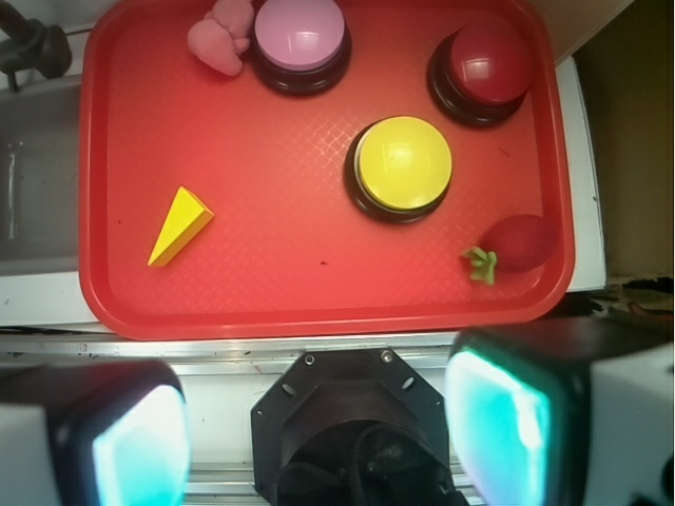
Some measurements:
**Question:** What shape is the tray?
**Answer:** A rectangle with rounded corners

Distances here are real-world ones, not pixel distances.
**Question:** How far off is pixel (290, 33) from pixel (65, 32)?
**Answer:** Around 22.1 centimetres.

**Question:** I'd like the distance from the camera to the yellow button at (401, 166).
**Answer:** Roughly 26.6 centimetres from the viewpoint.

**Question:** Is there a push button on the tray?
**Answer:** Yes, there is.

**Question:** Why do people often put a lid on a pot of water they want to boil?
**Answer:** The lid keeps heat in, so the water boils sooner.

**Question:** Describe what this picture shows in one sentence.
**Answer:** A red tray seen from above holds three round push buttons, a yellow wedge, a pink toy and a red vegetable-like object with a green top, with parts of a gripper at the bottom edge.

